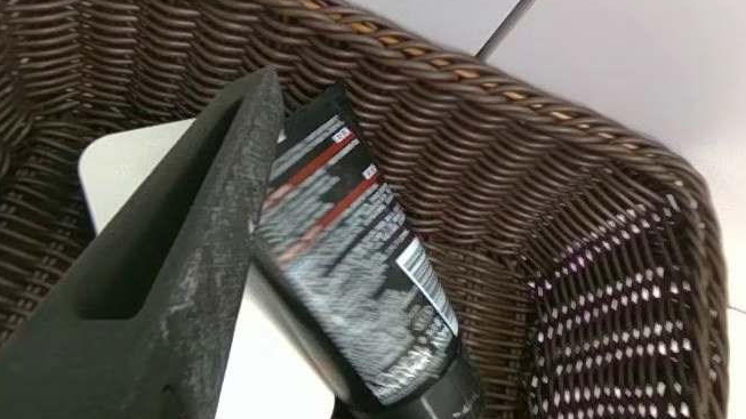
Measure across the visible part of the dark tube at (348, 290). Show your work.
Real size: about 5.7 cm
Opposite edges: (282, 323), (425, 253)
Apparent size = sqrt((425 - 282)^2 + (323 - 253)^2) = 159 px
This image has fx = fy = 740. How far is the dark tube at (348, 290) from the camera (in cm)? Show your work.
Distance = focal length * real size / apparent size = 740 * 5.7 / 159 = 26.5 cm
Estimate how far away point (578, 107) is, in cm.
29.6
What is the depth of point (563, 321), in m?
0.330
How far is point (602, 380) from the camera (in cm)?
29.8
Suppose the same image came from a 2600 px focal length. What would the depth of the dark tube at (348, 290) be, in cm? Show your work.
Distance = focal length * real size / apparent size = 2600 * 5.7 / 159 = 93.2 cm
